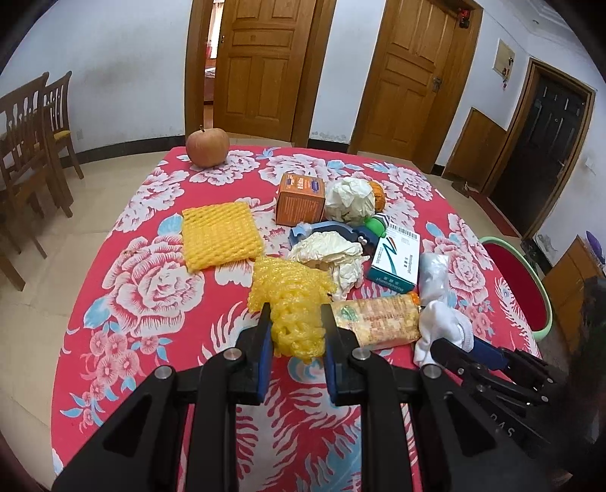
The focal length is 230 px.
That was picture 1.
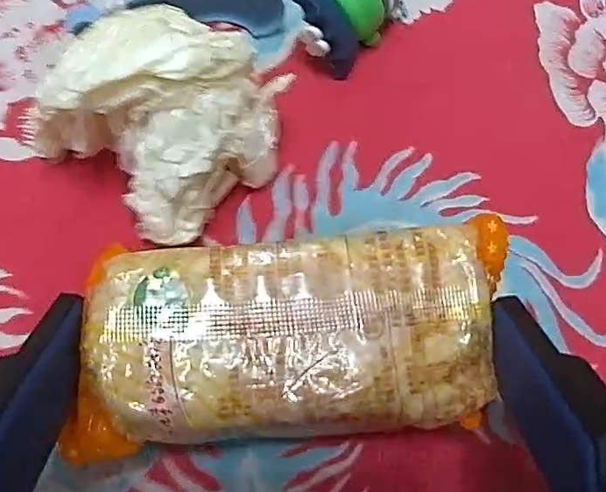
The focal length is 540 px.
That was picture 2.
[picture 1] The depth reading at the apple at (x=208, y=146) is 12 inches.
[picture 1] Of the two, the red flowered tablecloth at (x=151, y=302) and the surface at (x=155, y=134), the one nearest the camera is the red flowered tablecloth at (x=151, y=302).
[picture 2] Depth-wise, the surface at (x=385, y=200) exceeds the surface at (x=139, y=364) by 2 inches.
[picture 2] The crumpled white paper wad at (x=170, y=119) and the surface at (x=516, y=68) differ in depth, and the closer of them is the crumpled white paper wad at (x=170, y=119).
